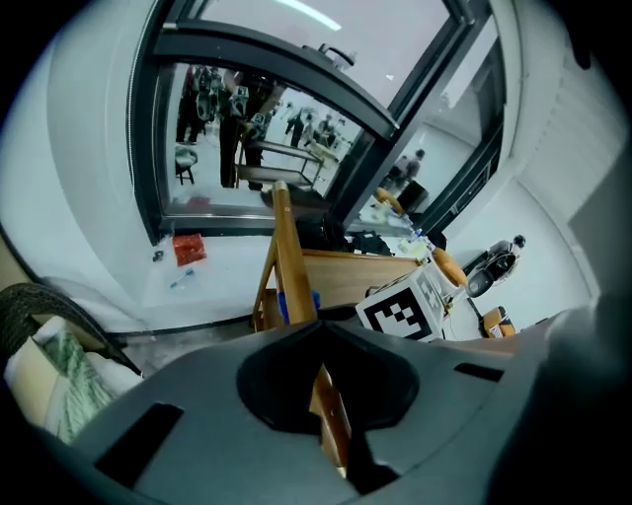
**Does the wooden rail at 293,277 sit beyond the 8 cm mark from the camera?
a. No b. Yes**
b. Yes

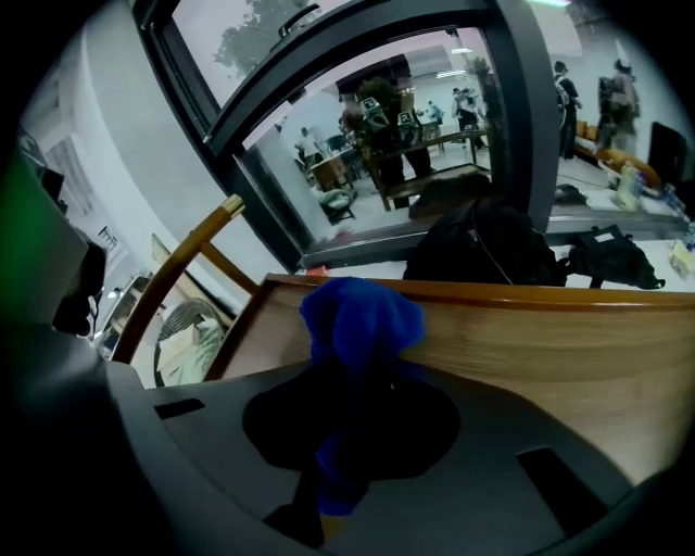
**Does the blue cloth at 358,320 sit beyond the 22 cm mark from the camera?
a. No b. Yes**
a. No

